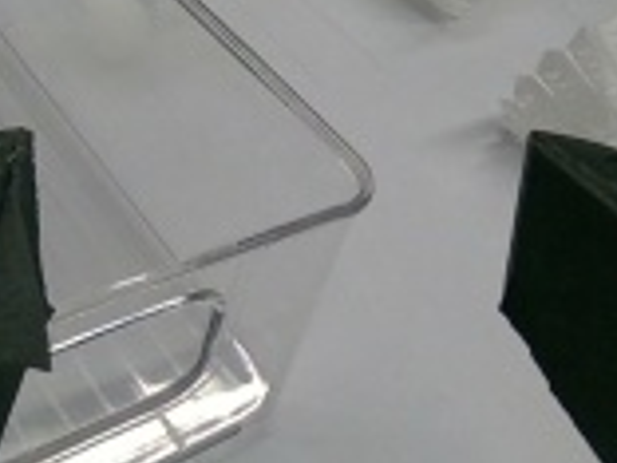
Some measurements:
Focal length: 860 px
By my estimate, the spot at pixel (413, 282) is 10.2 inches from the camera.
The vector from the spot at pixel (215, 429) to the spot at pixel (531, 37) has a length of 9.9 inches.
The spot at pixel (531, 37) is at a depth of 15.0 inches.
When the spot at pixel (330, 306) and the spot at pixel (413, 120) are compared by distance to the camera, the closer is the spot at pixel (330, 306).
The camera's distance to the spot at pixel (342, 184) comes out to 6.6 inches.
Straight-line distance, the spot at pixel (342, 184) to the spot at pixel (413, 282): 3.8 inches.
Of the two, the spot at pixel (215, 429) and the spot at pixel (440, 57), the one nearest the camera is the spot at pixel (215, 429).
